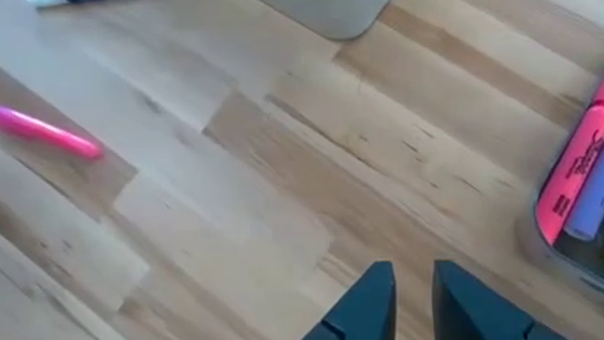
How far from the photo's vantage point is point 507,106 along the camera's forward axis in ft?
0.97

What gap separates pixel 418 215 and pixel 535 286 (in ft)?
0.27

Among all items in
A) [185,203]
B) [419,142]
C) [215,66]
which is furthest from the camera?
[215,66]

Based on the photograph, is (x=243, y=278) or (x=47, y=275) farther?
(x=47, y=275)

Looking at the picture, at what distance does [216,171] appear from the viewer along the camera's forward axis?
1.069ft

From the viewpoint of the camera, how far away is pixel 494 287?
0.27 meters

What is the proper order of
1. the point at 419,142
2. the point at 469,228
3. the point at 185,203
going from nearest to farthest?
the point at 469,228, the point at 419,142, the point at 185,203

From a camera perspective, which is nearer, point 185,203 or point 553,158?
point 553,158

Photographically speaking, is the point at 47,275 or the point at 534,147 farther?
the point at 47,275

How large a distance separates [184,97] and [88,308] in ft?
0.49

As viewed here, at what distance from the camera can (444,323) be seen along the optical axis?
87 mm

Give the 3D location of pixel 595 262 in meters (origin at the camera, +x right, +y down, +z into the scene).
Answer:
(0.170, 0.053, 0.252)

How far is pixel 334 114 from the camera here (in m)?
0.32

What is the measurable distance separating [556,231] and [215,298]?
20.8 cm

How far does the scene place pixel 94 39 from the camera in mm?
375

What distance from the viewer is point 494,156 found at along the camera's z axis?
28.9cm

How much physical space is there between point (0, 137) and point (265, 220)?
0.665 feet

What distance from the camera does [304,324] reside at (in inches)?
11.26

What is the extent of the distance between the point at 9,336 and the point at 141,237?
0.10 m

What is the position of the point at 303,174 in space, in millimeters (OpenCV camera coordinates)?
(2, 3, 313)

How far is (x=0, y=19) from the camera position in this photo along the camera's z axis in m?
0.40

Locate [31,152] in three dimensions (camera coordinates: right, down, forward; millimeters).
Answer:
(-185, -11, 359)

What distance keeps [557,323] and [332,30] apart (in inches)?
9.08
